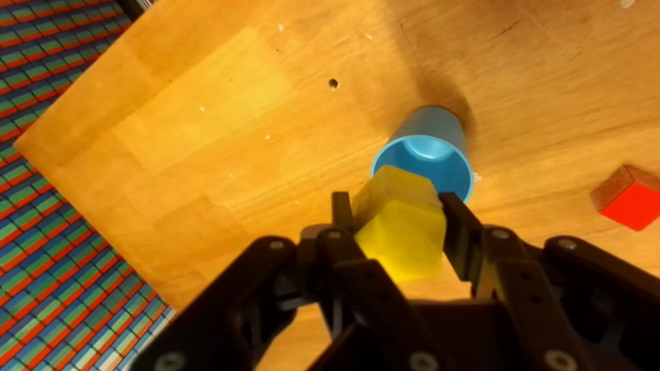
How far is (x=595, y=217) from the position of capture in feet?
1.138

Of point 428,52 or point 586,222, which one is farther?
point 586,222

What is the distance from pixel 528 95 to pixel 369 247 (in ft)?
0.772

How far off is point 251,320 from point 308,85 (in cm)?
30.3

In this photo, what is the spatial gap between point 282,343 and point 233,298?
627mm

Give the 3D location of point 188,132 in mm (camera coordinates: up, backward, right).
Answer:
(66, -456, -172)

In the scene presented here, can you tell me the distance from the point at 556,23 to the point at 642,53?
0.206ft

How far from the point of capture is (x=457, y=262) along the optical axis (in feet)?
0.475

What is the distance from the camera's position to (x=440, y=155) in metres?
0.330

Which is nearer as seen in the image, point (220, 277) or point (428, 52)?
point (220, 277)

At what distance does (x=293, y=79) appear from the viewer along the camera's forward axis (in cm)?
37.0

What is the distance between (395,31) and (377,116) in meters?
0.079

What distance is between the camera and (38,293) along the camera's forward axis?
2.421 ft

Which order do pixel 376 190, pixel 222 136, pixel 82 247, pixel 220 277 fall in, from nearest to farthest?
pixel 220 277
pixel 376 190
pixel 222 136
pixel 82 247

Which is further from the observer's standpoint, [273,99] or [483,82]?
[273,99]

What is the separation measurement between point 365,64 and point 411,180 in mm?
203

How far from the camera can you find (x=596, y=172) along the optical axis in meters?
0.324

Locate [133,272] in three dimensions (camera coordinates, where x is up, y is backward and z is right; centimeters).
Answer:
(-20.3, -89.5, -46.7)

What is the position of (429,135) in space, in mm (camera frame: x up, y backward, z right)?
(36, -262, 68)

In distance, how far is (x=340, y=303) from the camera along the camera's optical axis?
0.100 meters

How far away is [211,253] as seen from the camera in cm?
58.6

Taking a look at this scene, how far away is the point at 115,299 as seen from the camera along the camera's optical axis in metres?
0.848

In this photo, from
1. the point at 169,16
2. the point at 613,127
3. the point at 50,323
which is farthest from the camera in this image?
the point at 50,323
